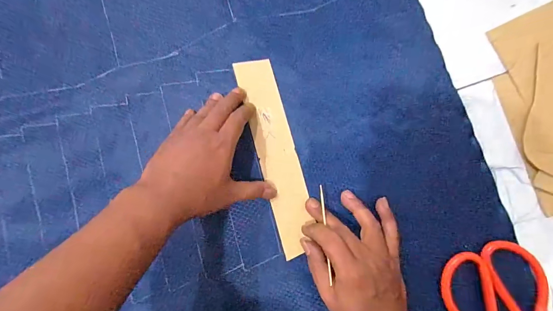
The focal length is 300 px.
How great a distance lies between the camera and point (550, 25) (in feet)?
1.143

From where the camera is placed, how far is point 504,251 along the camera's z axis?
33.1 centimetres

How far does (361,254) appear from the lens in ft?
0.985

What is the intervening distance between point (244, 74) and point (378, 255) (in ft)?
0.841

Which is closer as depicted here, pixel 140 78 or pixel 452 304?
pixel 452 304

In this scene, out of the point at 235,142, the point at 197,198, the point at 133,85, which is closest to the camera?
the point at 197,198

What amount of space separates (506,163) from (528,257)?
0.342 feet

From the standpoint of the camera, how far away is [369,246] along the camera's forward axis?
308mm

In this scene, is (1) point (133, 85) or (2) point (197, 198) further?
(1) point (133, 85)

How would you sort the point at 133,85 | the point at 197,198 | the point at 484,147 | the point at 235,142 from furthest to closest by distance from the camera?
the point at 133,85 > the point at 484,147 > the point at 235,142 > the point at 197,198

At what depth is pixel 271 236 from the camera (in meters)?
0.355

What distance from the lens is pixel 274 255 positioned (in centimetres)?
35.4

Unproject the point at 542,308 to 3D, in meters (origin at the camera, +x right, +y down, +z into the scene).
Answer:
(0.288, 0.165, 0.319)

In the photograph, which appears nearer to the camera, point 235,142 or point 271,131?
point 235,142

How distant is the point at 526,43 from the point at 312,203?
0.316 meters

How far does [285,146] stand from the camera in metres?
0.359

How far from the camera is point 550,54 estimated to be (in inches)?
13.62

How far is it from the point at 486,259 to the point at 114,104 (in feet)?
1.597

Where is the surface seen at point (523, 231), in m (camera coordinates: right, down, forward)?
(0.281, 0.086, 0.337)

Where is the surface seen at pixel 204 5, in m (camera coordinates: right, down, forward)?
(-0.098, -0.203, 0.402)

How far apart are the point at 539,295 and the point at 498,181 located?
5.01 inches

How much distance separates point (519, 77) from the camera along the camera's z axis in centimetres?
34.7

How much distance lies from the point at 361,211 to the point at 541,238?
0.209 metres
